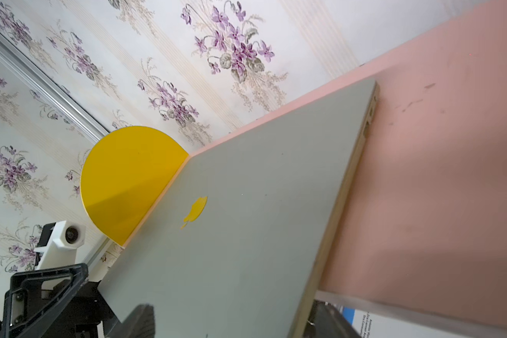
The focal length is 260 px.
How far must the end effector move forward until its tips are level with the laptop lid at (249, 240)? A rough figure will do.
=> 64 mm
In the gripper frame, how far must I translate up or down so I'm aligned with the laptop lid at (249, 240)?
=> 20 mm down
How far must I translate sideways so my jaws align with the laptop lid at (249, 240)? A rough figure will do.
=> 12 mm to the right
